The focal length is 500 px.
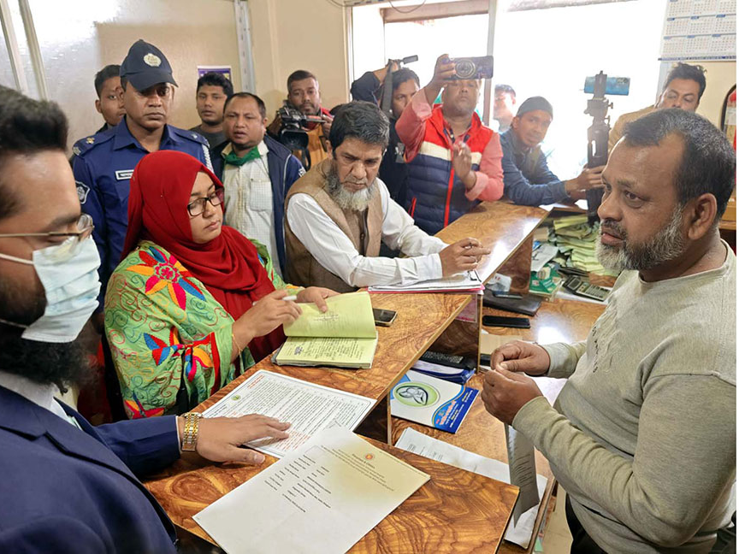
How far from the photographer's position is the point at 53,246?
1.96ft

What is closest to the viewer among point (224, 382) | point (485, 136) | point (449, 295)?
point (224, 382)

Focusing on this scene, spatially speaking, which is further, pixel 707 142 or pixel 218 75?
pixel 218 75

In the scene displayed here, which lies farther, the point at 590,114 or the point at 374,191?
the point at 590,114

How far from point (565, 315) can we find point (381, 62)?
3.32 meters

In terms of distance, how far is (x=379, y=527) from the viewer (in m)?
0.83

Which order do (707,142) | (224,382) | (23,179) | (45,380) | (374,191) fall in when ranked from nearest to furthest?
1. (23,179)
2. (45,380)
3. (707,142)
4. (224,382)
5. (374,191)

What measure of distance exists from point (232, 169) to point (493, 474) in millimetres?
2146

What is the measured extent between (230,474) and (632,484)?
759 mm

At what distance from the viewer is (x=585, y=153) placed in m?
4.04

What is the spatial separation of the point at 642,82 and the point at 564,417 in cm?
370

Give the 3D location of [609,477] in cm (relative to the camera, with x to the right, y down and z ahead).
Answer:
(46, 39, 97)

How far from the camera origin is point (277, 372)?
1.31 meters

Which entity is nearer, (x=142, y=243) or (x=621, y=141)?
(x=621, y=141)

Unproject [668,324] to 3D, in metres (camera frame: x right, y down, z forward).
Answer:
(0.56, 0.09, 0.95)

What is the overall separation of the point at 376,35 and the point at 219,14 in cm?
147

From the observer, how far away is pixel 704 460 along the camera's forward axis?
0.84m

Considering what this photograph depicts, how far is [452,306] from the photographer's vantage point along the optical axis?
171 centimetres

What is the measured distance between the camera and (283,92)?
5.06m

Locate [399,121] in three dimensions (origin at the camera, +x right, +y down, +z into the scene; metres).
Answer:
(0.16, -0.87, 2.79)

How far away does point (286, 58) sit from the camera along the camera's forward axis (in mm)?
4896

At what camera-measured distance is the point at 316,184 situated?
7.10 ft

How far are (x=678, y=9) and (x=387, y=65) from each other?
6.65ft
